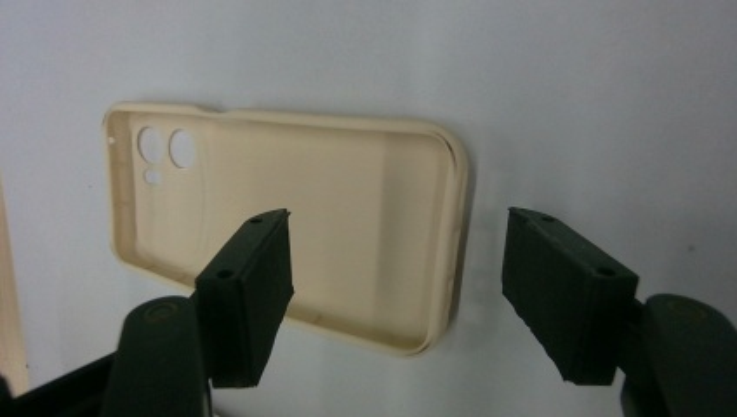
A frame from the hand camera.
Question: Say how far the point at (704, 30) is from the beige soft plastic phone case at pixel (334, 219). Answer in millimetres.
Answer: around 124 millimetres

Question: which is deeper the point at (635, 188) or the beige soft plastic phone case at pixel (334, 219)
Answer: the beige soft plastic phone case at pixel (334, 219)

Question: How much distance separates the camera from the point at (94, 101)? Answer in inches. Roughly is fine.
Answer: around 8 inches

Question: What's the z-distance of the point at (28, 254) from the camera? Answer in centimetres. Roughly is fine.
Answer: around 25 centimetres

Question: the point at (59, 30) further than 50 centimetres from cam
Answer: nope

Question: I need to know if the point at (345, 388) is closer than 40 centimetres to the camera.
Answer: yep

